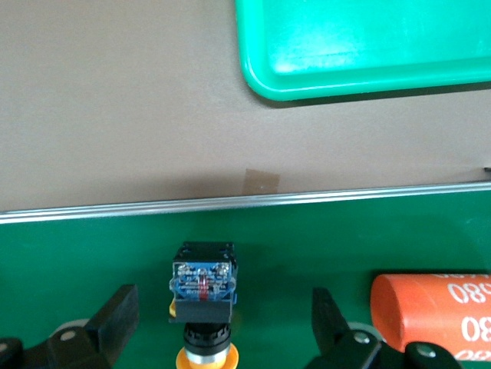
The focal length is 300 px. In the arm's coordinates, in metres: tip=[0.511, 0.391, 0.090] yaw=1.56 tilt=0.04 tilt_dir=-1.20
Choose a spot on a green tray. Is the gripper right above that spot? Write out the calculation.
Green tray: pixel (305, 49)
Where the gripper would land: (228, 294)
Error right in the image ~ 0.055 m
Error up in the image ~ 0.158 m
Image right, in the arm's axes = (cos(yaw), sin(yaw)) = (cos(1.56), sin(1.56)) = (0.011, 1.000)
Image up, in the arm's axes = (-sin(yaw), cos(yaw)) = (-1.000, 0.011)
Move = error right * image right + error up * image up = 0.055 * (0.011, 1.000) + 0.158 * (-1.000, 0.011) = (-0.157, 0.057) m
New position = tip + move = (0.511, 0.391) + (-0.157, 0.057) = (0.354, 0.448) m
Distance to move = sqrt((-0.157)**2 + 0.057**2) = 0.167 m
Lined up (within 0.02 m)? 0.167 >= 0.02, so no
